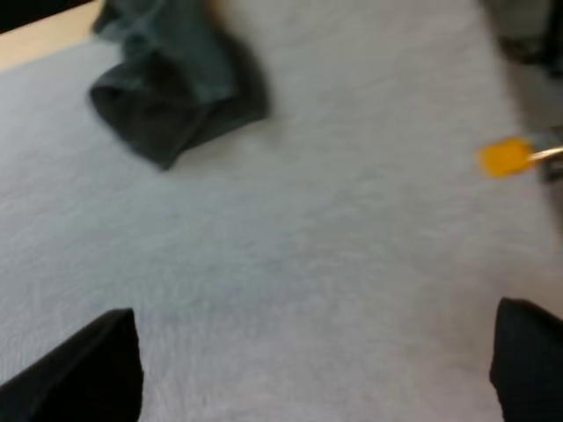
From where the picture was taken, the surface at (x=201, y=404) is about 41.3 centimeters away.
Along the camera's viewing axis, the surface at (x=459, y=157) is 43.8 centimeters out.
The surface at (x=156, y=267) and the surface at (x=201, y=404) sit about 12.3 centimeters from each other.
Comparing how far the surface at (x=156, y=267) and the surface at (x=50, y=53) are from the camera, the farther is the surface at (x=50, y=53).
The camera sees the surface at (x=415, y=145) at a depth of 45.1 centimeters.
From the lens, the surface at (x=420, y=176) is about 44.0 centimeters away.
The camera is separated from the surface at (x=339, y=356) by 40.2 centimeters.
